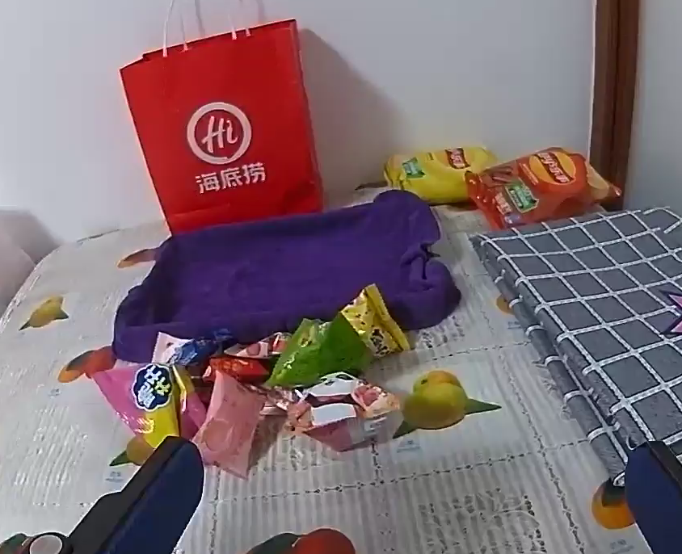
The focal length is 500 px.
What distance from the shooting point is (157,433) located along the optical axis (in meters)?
0.347

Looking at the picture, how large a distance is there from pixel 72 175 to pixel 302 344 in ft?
1.981

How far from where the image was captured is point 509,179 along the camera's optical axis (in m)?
0.600

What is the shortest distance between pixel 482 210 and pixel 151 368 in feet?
1.427

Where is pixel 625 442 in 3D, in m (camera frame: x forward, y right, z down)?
(0.297, 0.198, 0.118)

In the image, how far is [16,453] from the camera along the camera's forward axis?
1.321 feet

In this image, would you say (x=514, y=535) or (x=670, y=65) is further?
(x=670, y=65)

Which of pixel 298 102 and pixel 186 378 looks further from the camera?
pixel 298 102

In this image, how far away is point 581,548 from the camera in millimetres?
257

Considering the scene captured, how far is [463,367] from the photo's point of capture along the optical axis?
1.363ft

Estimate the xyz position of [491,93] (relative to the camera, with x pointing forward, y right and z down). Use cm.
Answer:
(71.7, 22.7, -29.0)

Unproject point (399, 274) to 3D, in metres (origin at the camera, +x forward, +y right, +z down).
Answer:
(0.544, 0.064, -0.002)

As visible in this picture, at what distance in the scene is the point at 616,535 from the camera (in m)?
0.257

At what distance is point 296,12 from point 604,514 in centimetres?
69.1

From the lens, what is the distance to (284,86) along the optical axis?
0.587 meters

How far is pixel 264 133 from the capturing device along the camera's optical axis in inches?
24.33

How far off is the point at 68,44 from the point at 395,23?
49.9cm

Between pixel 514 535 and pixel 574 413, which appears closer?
pixel 514 535

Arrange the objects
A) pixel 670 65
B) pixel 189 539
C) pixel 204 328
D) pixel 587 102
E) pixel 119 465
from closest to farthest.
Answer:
1. pixel 189 539
2. pixel 119 465
3. pixel 204 328
4. pixel 670 65
5. pixel 587 102

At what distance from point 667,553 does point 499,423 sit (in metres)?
0.299

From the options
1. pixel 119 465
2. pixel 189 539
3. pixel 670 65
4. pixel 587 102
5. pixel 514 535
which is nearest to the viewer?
pixel 514 535

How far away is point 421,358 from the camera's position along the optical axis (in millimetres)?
436

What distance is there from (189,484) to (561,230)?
0.524 m
